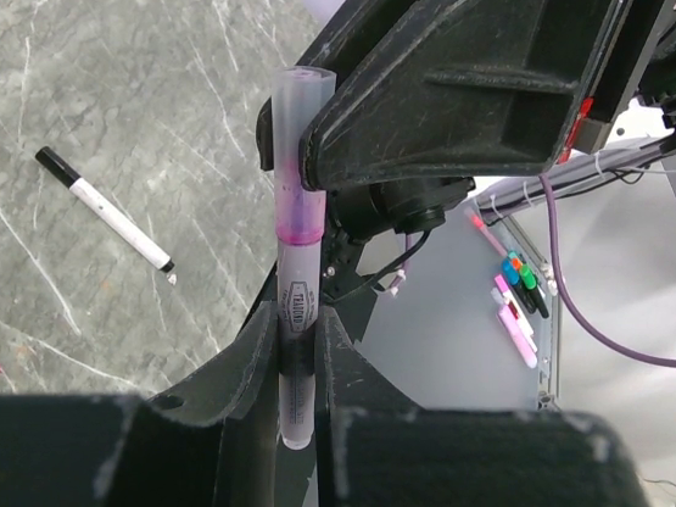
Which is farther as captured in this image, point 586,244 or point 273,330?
point 586,244

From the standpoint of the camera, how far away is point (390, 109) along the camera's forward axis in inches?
4.07

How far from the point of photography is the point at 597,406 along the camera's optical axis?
1329 millimetres

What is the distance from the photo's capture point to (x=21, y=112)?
0.328 meters

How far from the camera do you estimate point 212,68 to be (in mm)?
470

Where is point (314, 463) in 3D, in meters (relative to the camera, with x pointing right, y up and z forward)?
(-0.020, -0.183, 0.412)

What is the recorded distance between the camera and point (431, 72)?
10.6 cm

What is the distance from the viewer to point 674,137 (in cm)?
43.4

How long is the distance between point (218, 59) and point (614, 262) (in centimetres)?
84.2

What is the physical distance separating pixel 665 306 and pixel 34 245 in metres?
1.108

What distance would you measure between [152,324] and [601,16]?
0.329 meters

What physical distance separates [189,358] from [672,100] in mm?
344

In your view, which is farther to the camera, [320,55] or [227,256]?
[227,256]

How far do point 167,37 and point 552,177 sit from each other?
22.21 inches

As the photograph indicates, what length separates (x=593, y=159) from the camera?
2.260 ft

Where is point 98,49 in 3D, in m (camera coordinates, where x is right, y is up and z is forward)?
(-0.199, 0.169, 0.386)

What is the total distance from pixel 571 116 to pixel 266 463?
11.7 cm

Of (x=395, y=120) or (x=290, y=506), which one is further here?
(x=290, y=506)

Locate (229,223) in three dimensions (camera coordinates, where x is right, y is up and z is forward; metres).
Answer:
(-0.099, 0.027, 0.429)

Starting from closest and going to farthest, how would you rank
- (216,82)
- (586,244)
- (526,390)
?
1. (216,82)
2. (526,390)
3. (586,244)

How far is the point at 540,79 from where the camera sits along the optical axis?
124mm

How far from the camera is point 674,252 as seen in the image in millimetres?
899

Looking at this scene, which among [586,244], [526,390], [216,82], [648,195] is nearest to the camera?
[216,82]
